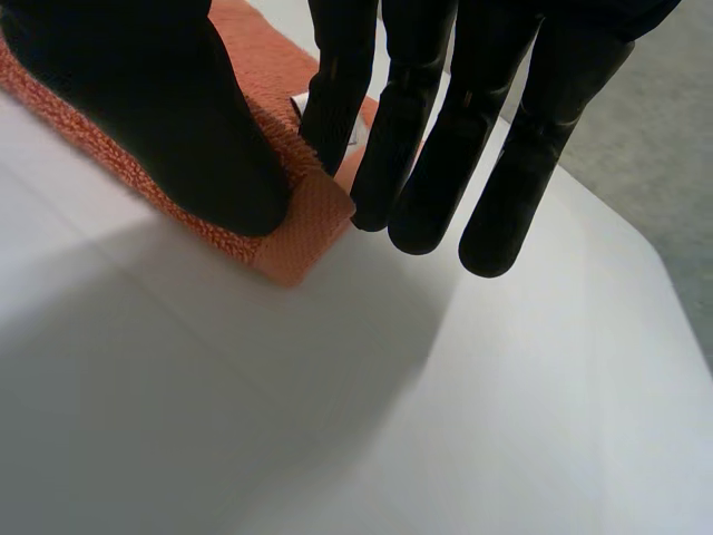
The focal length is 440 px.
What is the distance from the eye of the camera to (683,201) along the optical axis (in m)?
0.52

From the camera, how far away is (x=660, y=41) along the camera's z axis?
46.8 cm

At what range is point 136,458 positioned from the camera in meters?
0.11

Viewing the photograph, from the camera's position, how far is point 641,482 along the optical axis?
21.0 centimetres

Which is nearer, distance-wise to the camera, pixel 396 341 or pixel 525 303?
pixel 396 341

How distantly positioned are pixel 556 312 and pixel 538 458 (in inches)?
4.12

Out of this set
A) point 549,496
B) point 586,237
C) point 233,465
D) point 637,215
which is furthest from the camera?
point 637,215

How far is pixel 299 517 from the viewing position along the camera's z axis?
0.12 meters

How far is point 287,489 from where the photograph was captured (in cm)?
12.4

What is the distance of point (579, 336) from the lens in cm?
26.1

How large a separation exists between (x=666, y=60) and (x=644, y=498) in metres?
0.47

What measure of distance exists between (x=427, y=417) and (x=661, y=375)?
21.4 cm

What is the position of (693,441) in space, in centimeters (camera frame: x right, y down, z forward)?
(20.2, 10.5, 25.7)

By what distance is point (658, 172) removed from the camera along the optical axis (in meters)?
0.52

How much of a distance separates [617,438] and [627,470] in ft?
0.05

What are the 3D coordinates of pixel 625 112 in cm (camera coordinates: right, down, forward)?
(31.8, -17.7, 50.6)

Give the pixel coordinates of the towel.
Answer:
(295,229)

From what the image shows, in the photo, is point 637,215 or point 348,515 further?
point 637,215
